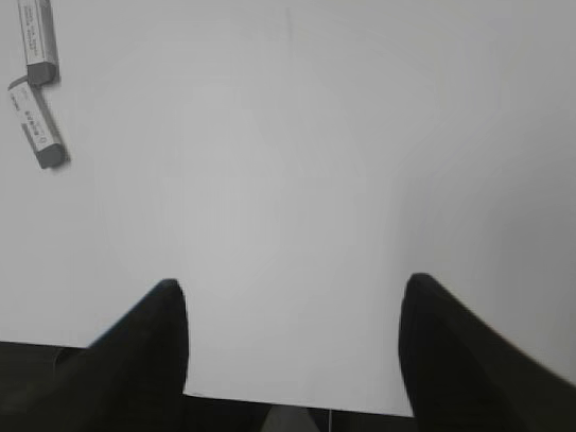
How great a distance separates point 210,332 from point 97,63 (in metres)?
0.185

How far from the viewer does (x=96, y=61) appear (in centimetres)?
33.5

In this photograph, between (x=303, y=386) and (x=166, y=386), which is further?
(x=303, y=386)

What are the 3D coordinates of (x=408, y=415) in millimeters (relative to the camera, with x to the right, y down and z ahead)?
(71, 118, 309)

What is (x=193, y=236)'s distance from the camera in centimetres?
32.6

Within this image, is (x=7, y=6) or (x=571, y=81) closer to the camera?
(x=571, y=81)

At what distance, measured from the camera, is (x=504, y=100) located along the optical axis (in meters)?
0.296

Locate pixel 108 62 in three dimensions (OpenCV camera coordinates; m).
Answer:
(-0.113, -0.098, 0.333)

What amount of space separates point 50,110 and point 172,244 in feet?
0.385

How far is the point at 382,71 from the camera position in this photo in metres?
0.306

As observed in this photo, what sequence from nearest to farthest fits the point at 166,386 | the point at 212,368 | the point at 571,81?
the point at 166,386, the point at 571,81, the point at 212,368

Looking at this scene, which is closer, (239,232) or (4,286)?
(239,232)

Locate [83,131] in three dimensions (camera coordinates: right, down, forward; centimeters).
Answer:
(-13.0, -5.4, 33.6)

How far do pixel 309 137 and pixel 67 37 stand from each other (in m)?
0.170

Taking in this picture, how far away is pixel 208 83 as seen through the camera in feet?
1.060

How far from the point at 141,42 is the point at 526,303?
27.9 cm

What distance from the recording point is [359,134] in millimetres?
309

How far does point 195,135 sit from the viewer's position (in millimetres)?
324

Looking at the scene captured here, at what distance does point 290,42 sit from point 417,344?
247 mm

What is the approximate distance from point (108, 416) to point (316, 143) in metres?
0.252

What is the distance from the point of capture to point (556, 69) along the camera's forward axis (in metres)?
0.291

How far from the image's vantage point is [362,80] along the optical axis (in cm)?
30.8

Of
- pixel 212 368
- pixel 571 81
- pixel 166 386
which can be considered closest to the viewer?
pixel 166 386
